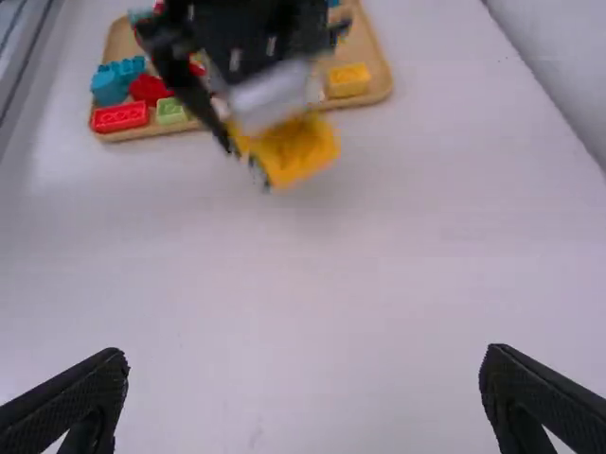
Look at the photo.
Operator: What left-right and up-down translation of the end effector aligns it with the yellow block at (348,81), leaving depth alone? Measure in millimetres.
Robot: right: 50 millimetres / up: 41 millimetres
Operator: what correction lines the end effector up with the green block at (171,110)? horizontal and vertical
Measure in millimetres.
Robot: left: 159 millimetres / up: 11 millimetres
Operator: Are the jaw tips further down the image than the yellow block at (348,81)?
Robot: yes
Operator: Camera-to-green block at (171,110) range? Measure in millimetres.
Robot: around 437 millimetres
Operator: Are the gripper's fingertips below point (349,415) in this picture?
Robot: no
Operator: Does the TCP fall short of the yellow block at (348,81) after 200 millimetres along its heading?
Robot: yes
